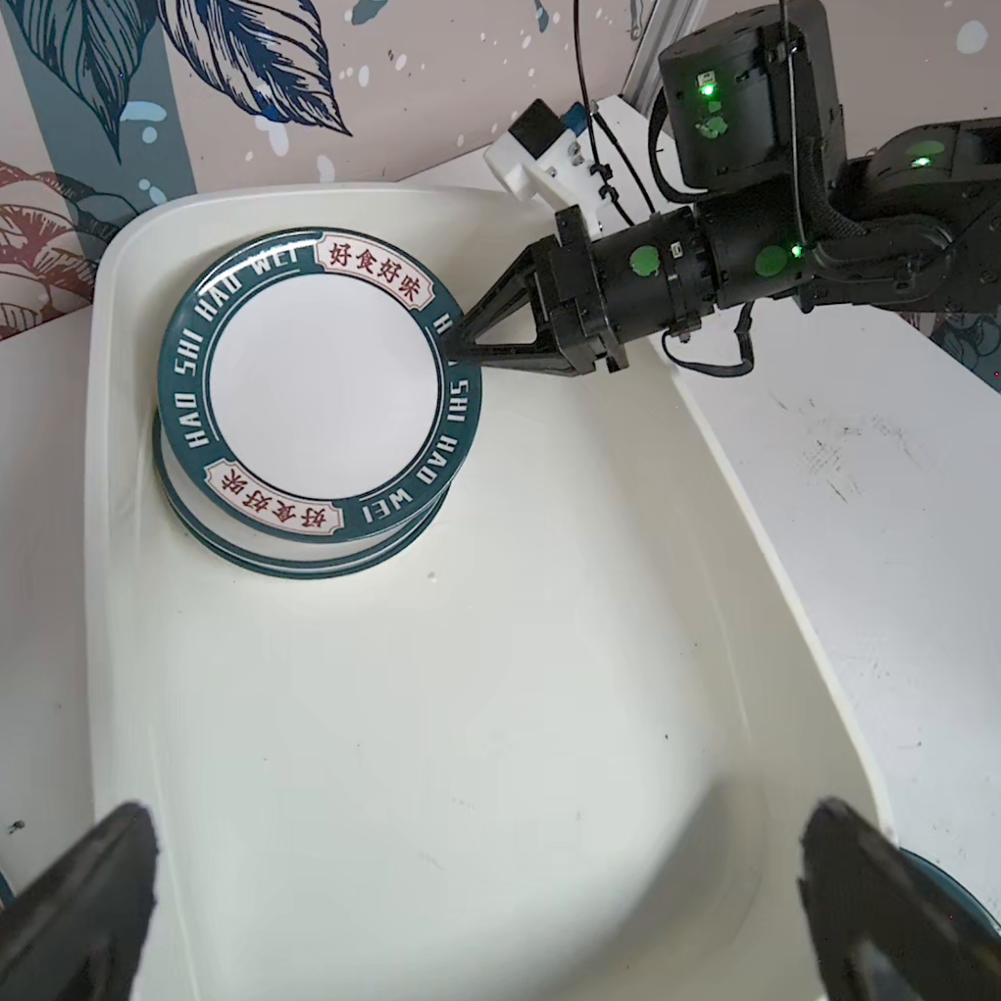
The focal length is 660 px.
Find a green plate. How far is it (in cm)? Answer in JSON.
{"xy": [325, 389], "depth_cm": 39.7}
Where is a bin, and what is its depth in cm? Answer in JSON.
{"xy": [458, 693], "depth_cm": 36.9}
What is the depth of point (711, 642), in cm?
39.0
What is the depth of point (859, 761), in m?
0.307
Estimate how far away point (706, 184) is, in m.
0.322
